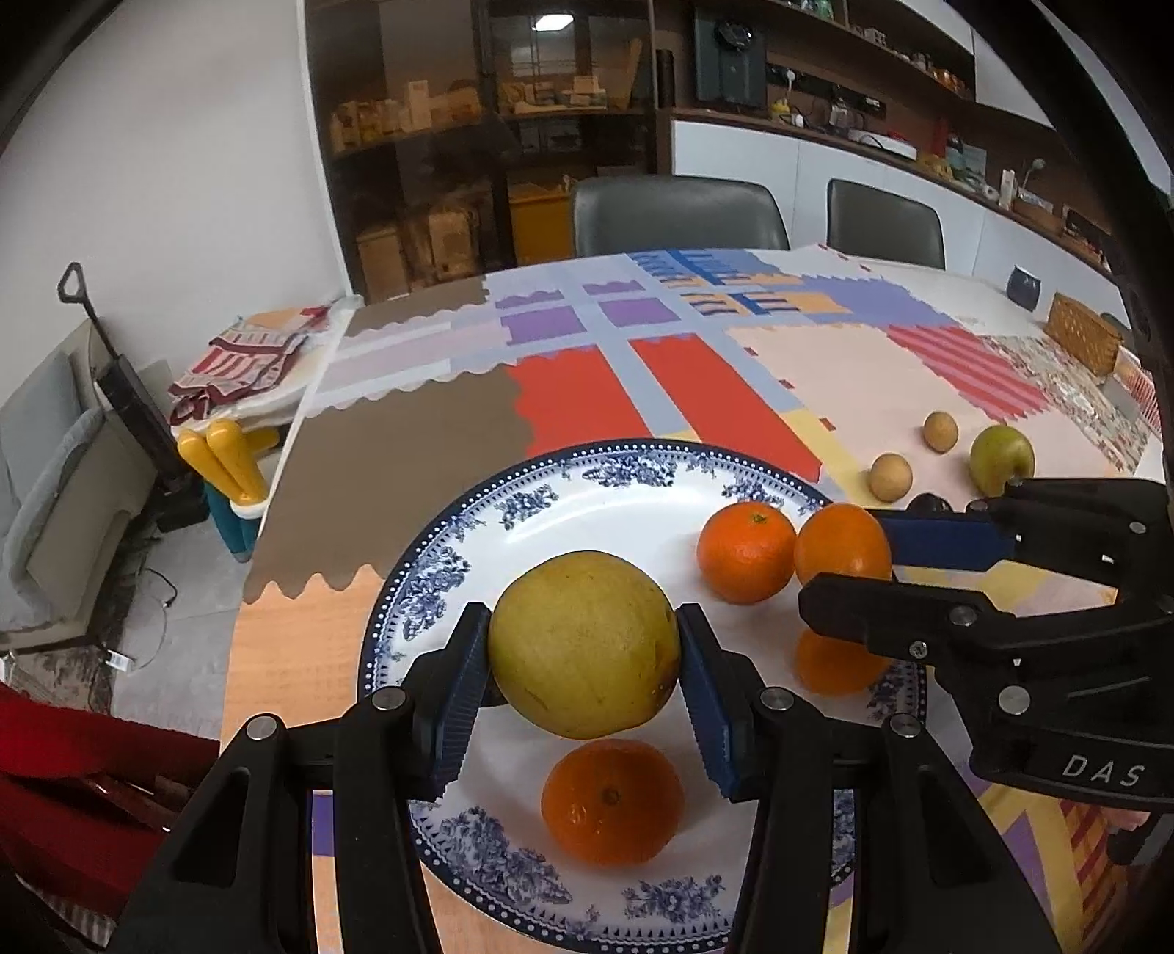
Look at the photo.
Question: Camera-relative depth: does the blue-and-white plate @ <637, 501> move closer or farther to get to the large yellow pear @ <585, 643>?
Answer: Closer.

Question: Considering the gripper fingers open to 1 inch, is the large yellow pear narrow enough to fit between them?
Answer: No.

